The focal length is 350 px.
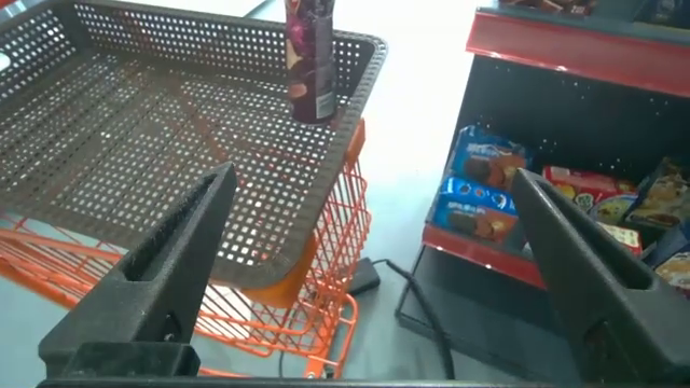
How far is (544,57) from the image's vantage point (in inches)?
14.85

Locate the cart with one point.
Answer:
(322,291)

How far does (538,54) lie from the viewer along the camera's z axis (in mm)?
378

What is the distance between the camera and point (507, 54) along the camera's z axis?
1.281ft

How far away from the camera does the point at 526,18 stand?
1.211ft

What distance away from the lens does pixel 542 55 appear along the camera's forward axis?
1.236ft

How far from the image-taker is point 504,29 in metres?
0.383

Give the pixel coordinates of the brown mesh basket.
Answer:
(128,140)

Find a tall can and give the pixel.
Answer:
(311, 59)

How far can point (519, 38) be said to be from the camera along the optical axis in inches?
14.92

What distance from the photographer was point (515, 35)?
0.379 meters
